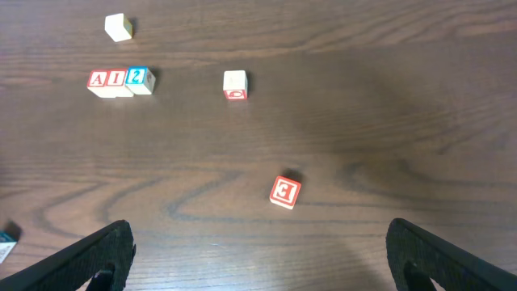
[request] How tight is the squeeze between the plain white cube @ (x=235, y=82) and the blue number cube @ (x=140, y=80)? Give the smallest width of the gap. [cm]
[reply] 11.5 cm.
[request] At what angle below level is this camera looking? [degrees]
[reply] 71°.
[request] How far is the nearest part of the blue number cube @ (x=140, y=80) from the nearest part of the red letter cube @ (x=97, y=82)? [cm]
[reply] 3.2 cm.
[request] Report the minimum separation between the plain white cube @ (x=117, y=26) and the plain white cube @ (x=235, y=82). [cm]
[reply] 19.9 cm.
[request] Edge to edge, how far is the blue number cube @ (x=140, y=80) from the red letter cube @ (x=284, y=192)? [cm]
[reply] 23.6 cm.
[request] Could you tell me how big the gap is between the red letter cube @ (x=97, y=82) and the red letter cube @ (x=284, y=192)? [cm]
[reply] 28.5 cm.
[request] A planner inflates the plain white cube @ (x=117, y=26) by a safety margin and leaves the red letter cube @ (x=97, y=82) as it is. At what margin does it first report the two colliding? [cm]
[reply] 7.9 cm.
